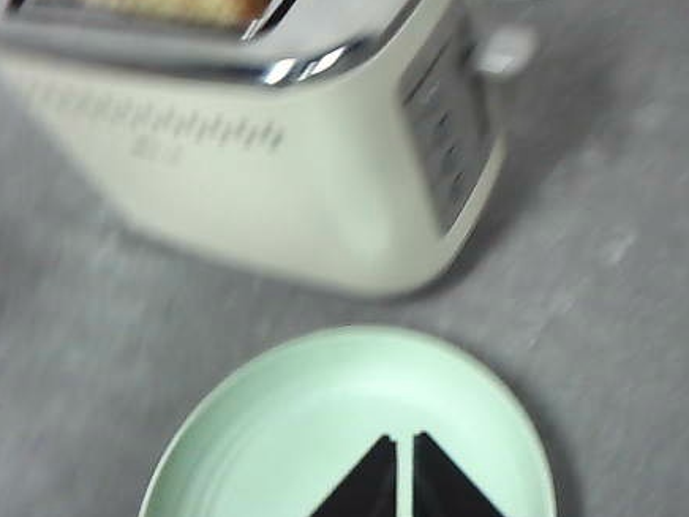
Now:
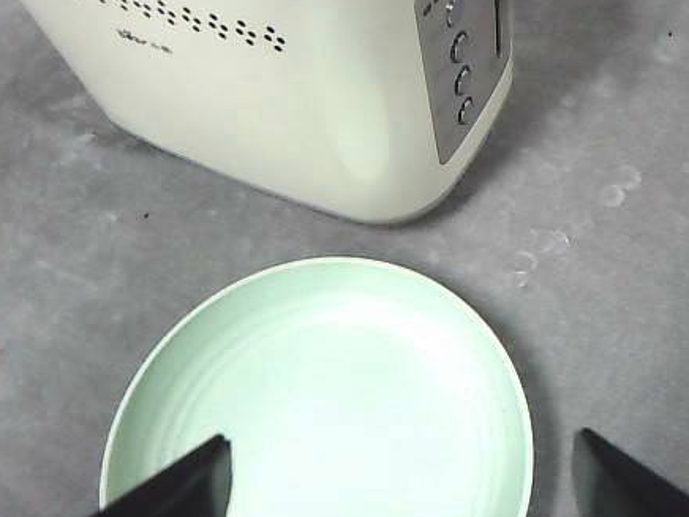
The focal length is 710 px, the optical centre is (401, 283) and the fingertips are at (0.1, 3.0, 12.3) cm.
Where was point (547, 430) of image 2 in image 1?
[569, 483]
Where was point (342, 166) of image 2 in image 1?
[347, 247]
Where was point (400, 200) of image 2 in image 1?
[406, 273]
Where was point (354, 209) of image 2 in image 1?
[363, 285]
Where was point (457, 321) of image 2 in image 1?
[469, 383]
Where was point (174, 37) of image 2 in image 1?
[183, 147]
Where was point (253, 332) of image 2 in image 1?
[273, 408]
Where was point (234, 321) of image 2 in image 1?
[254, 399]
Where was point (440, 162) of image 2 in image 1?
[439, 235]
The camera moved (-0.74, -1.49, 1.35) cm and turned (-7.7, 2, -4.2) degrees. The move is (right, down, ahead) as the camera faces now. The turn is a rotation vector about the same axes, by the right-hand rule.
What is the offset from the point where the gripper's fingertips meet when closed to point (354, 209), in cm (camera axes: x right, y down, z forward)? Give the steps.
In image 1: (363, 285)
Lens distortion: small
With the camera's turn undone = (363, 285) rotated by (7.7, -2, 4.2) degrees = (341, 185)
Parallax in y = 185 - 209 = -24 px
Pixels from centre = 185 - 283 = -98 px
Depth = (focal length * move down - pixels from centre * move ahead) / parallax = (710 * (-1.49) - (-98) * 1.35) / (-24) = (-1057.9 - (-132.3)) / (-24) = -925.6 / (-24) = 38.6 cm
Right of the camera = (x - centre x) * depth / focal length = (354 - 401) * 38.6 / 710 = -2.6 cm
Down from the camera = (y - centre y) * depth / focal length = (209 - 283) * 38.6 / 710 = -4.0 cm
From the fingertips = (right, down, depth) - fingertips = (-2.6, -4.0, 38.6) - (0.1, 3.0, 12.3) = (-2.7, -7.0, 26.3) cm
If I closed now, would that point be between the fingertips? no
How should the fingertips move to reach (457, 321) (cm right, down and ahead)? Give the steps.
In image 1: (469, 383)
Lens distortion: small
With the camera's turn undone = (469, 383) rotated by (7.7, -2, 4.2) degrees = (440, 291)
Parallax in y = 291 - 321 = -30 px
Pixels from centre = 291 - 283 = 8 px
Depth = (focal length * move down - pixels from centre * move ahead) / parallax = (710 * (-1.49) - 8 * 1.35) / (-30) = (-1057.9 - 10.8) / (-30) = -1068.7 / (-30) = 35.6 cm
Right of the camera = (x - centre x) * depth / focal length = (457 - 401) * 35.6 / 710 = 2.8 cm
Down from the camera = (y - centre y) * depth / focal length = (321 - 283) * 35.6 / 710 = 1.9 cm
From the fingertips = (right, down, depth) - fingertips = (2.8, 1.9, 35.6) - (0.1, 3.0, 12.3) = (2.7, -1.1, 23.3) cm
If I closed now, would that point be between the fingertips? no
